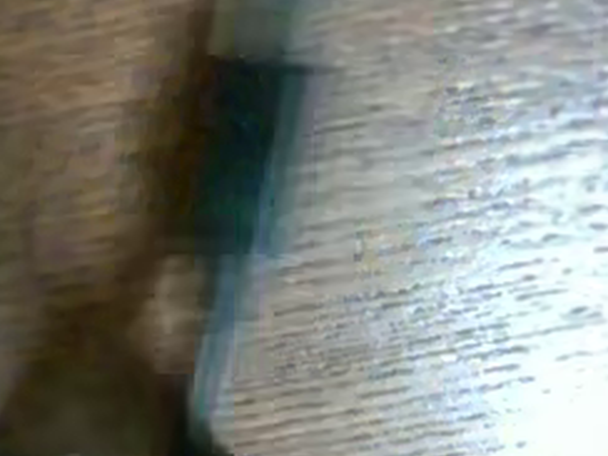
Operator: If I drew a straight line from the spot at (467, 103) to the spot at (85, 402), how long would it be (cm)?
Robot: 5.3
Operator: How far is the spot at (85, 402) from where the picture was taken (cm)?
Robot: 9.2
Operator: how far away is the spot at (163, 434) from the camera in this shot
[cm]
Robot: 9.6
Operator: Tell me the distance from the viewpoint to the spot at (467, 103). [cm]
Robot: 8.6
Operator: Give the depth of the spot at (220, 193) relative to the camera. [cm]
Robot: 8.4
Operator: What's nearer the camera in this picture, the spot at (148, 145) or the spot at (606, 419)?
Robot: spot at (148, 145)
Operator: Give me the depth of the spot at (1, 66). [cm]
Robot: 7.4
